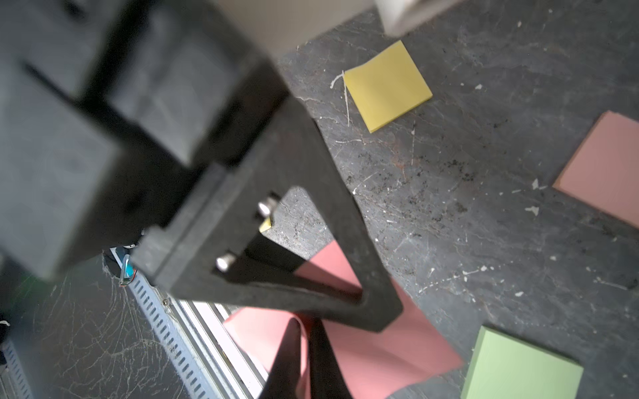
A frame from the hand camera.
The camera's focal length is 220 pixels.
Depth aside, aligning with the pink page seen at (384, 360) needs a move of 3.2 cm right and 1.0 cm down.
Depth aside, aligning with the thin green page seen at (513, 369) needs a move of 20.2 cm right and 15.0 cm down.
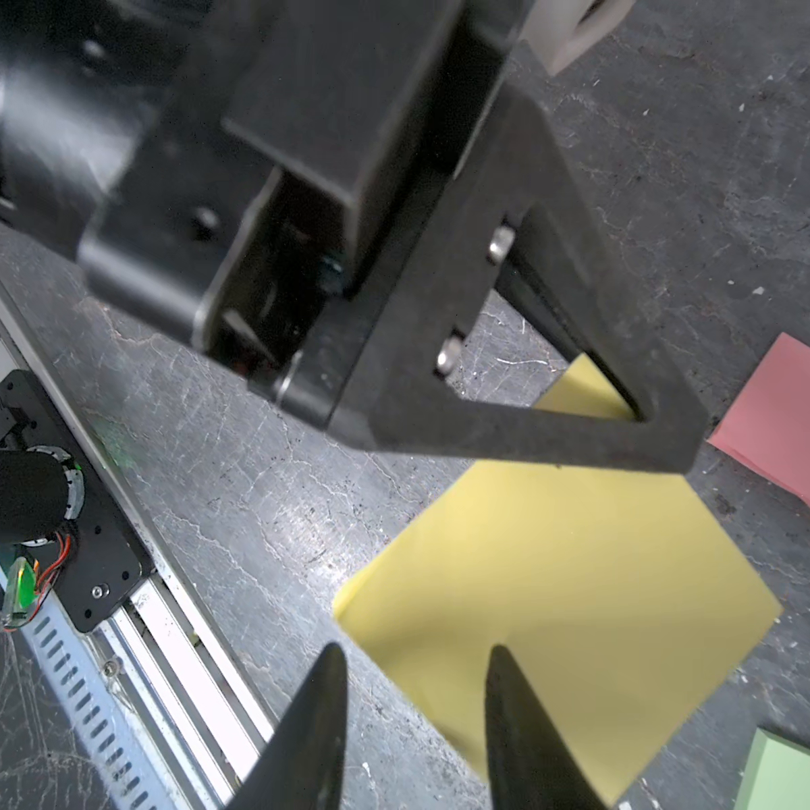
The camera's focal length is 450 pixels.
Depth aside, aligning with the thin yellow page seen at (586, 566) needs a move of 3.7 cm right and 1.1 cm up.
